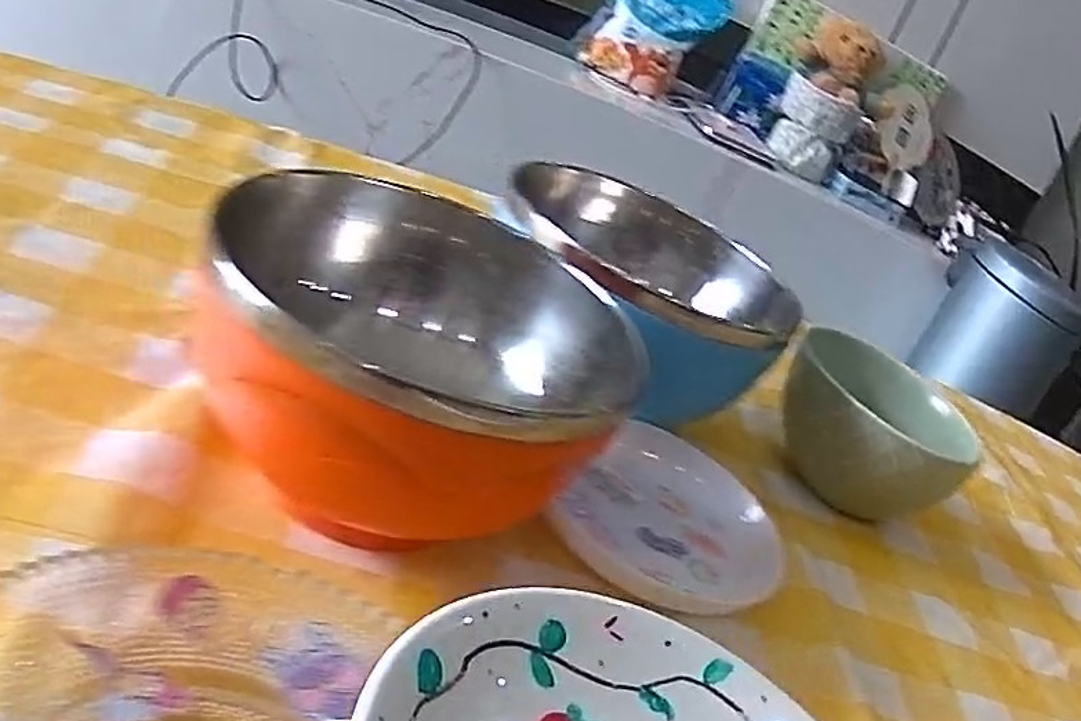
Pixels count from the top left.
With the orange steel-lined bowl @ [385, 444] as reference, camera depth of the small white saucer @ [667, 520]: farther.
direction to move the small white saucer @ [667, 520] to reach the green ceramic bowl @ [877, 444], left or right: right
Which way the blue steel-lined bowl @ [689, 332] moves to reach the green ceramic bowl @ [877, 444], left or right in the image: right.
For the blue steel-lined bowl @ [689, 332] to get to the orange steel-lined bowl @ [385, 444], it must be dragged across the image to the left.
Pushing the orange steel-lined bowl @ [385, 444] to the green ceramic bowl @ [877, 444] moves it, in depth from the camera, farther
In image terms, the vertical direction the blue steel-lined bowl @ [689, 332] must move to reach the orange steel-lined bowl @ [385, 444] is down.
